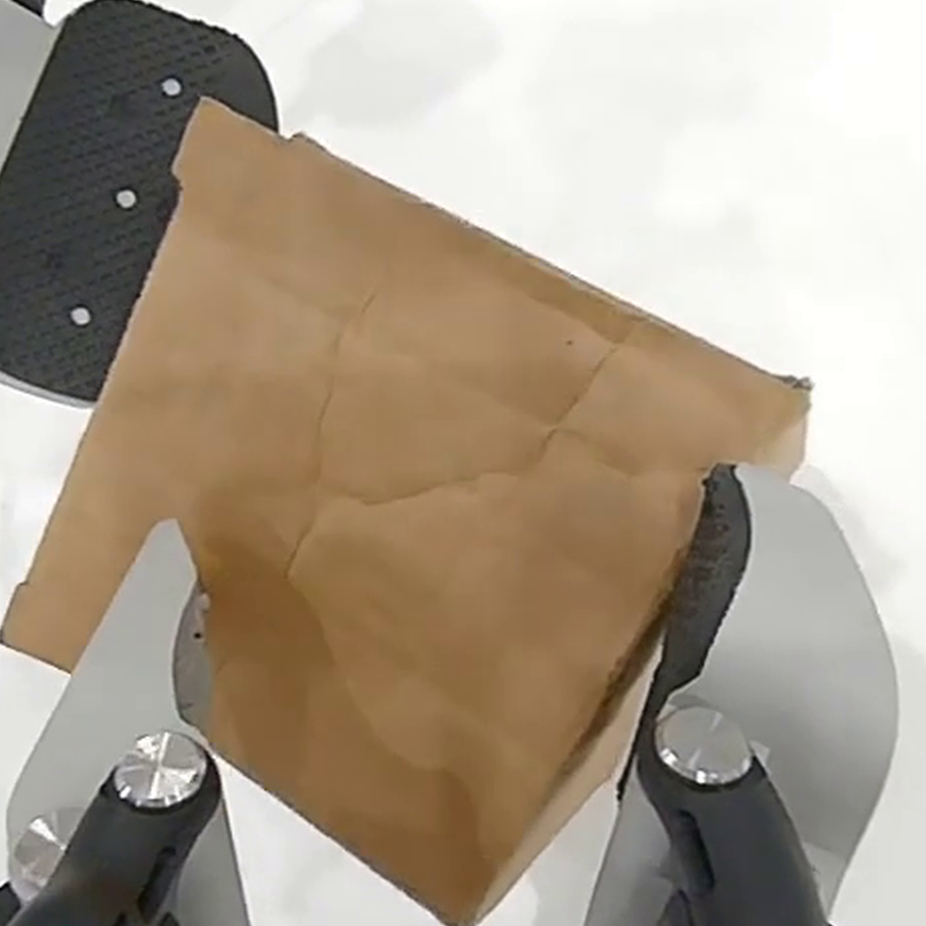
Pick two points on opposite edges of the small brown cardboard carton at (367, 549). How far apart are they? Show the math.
True size ~ 7.4 cm
Edge pixels: (255, 782), (514, 249)
Size in the image = sqrt((514 - 255)**2 + (782 - 249)**2) = 593 px
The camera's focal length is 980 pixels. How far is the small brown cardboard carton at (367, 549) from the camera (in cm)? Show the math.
Depth = focal length * true size / size in the image = 980 * 7.4 / 593 = 12.2 cm
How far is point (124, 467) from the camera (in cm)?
13.4
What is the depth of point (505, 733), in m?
0.118
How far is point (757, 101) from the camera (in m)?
0.217
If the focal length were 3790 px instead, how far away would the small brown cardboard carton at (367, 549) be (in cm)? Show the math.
Depth = focal length * true size / size in the image = 3790 * 7.4 / 593 = 47.3 cm
